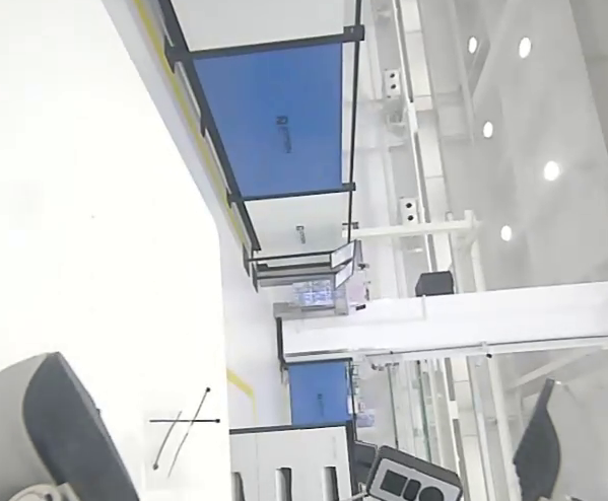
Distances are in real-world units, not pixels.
Give me the direct distance from the point at (x=407, y=92) to the point at (x=471, y=39). Reply in plain English.
Answer: Straight line: 0.86 m.
How much more remote from the camera is the point at (x=64, y=270) than the point at (x=44, y=452)? Reply in plain English.
Answer: 0.25 m farther.
Work out how far the point at (x=374, y=147) is from the camera's viewpoint. Reply in plain English.
Answer: I'd estimate 4.58 m.
Which is at a greater distance from the camera, the point at (x=271, y=62) or the point at (x=421, y=142)? Reply in plain English.
Answer: That's the point at (x=421, y=142).
Depth reading at the point at (x=471, y=39)? Reply in plain English.
Answer: About 4.81 m from the camera.
